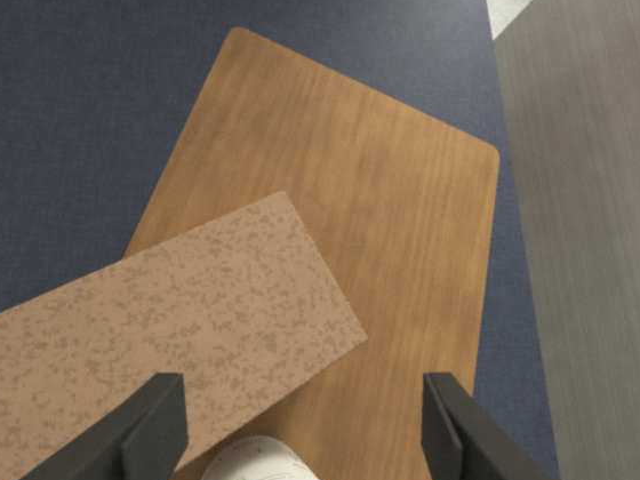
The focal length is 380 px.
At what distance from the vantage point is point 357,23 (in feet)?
1.225

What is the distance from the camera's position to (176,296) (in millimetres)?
184

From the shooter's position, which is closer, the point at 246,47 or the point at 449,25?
the point at 246,47

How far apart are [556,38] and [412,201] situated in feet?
1.814

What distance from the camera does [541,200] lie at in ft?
2.155

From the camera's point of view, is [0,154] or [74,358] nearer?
[74,358]

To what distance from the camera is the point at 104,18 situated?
0.980 ft

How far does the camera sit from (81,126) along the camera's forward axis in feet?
0.895

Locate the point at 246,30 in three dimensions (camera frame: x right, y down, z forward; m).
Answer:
(-0.063, -0.180, 0.332)

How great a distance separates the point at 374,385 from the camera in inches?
11.15

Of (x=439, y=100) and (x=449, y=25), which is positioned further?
(x=449, y=25)

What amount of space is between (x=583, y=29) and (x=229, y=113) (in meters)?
0.623

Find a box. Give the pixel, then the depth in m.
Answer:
(146,319), 0.178 m

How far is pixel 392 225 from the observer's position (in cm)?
32.4

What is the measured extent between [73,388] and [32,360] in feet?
0.065

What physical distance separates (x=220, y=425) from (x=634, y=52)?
690mm

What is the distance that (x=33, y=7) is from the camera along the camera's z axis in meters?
0.285

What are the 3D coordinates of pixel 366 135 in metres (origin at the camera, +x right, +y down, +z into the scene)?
(0.042, -0.093, 0.341)
